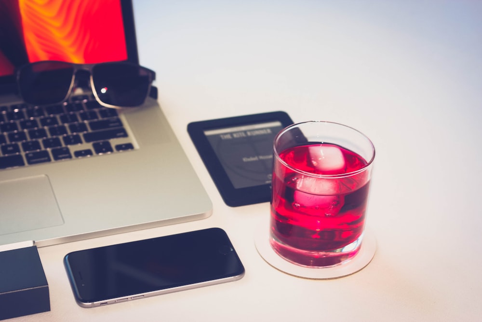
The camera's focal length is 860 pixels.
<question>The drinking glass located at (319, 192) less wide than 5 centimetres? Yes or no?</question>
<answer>No</answer>
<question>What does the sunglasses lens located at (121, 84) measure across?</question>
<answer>5.8 centimetres or so.</answer>
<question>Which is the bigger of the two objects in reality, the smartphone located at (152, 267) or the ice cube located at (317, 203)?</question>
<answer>The smartphone is bigger in reality.</answer>
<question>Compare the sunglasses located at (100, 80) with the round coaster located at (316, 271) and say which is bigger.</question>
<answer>The sunglasses is bigger.</answer>
